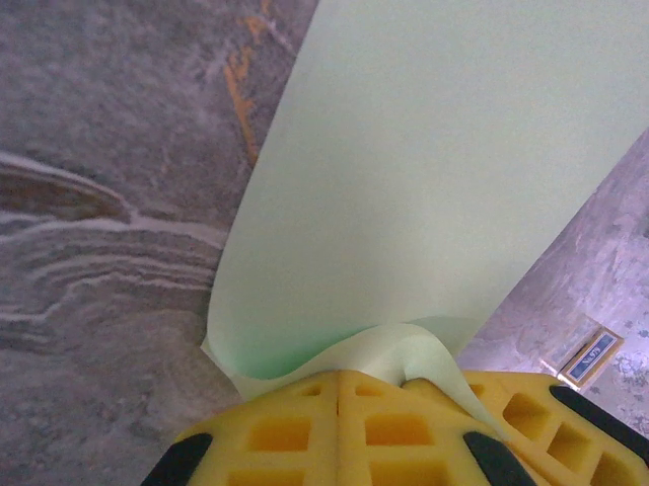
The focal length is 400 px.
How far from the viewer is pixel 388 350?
98 millimetres

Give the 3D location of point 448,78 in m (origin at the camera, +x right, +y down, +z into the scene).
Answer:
(0.018, -0.025, 0.061)

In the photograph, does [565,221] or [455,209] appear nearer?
[455,209]

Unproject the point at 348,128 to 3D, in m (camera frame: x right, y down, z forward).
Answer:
(0.003, -0.016, 0.054)

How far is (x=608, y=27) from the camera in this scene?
0.258 feet

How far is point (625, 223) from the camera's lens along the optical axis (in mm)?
185

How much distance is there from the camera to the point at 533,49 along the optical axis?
2.71 inches

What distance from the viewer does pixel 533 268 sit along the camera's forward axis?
0.14 meters

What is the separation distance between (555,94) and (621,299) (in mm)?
320

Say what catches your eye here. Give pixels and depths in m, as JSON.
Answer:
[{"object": "sheet", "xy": [435, 162], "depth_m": 0.070}]

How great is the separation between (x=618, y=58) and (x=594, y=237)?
0.327 ft

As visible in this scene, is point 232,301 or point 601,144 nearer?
point 232,301

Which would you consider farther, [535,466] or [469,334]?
[469,334]

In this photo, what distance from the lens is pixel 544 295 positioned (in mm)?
167

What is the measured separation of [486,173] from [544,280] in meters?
0.10

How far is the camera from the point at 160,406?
63mm

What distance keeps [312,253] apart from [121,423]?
0.128ft

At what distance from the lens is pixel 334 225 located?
0.06 m
